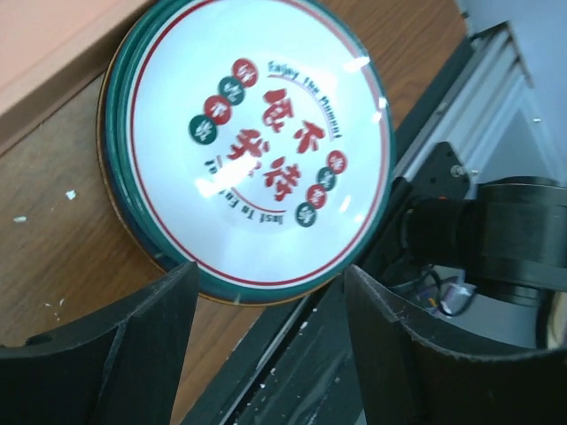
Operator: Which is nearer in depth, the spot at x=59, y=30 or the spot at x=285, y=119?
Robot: The spot at x=59, y=30
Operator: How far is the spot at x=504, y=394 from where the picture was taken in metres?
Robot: 0.047 m
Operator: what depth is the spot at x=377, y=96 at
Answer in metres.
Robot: 0.271 m
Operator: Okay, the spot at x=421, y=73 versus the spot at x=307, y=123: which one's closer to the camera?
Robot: The spot at x=307, y=123
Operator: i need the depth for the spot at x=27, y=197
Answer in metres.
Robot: 0.188 m
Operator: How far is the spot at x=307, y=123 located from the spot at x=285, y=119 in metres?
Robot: 0.019 m
